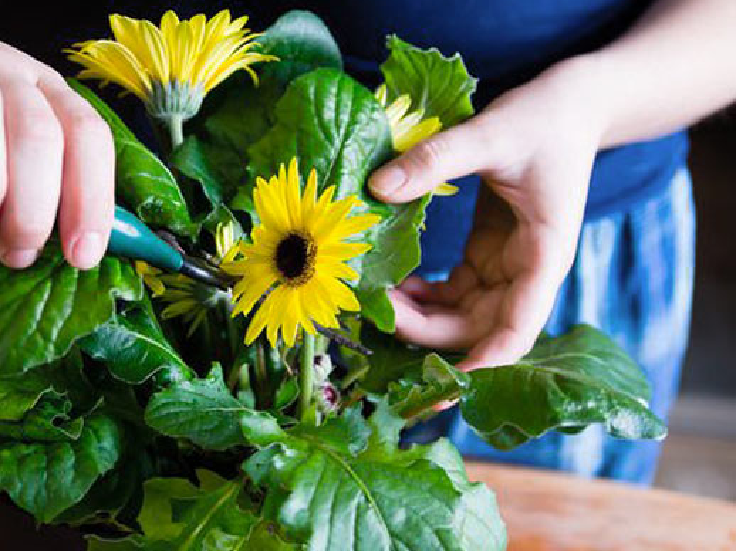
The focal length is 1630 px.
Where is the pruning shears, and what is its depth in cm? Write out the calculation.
Position in the image: (182, 263)
Endpoints: (114, 229), (370, 351)
Apparent size = √((370 − 114)² + (351 − 229)²) = 284 px
True size ≈ 10.9 cm
Distance from the camera = focal length × true size / apparent size = 1630 × 10.9 / 284 = 62.6 cm
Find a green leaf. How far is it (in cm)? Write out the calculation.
Position in the image: (561, 392)
Endpoints: (462, 401), (647, 385)
Apparent size = √((647 − 462)² + (401 − 385)²) = 186 px
True size ≈ 7.6 cm
Distance from the camera = focal length × true size / apparent size = 1630 × 7.6 / 186 = 66.6 cm
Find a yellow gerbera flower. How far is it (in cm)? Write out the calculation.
Position in the image: (169, 58)
Endpoints: (73, 60), (273, 57)
Apparent size = √((273 − 73)² + (60 − 57)²) = 200 px
True size ≈ 8.2 cm
Distance from the camera = focal length × true size / apparent size = 1630 × 8.2 / 200 = 66.8 cm
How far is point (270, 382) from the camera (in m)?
0.701
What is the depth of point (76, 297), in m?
0.604
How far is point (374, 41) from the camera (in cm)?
95.8
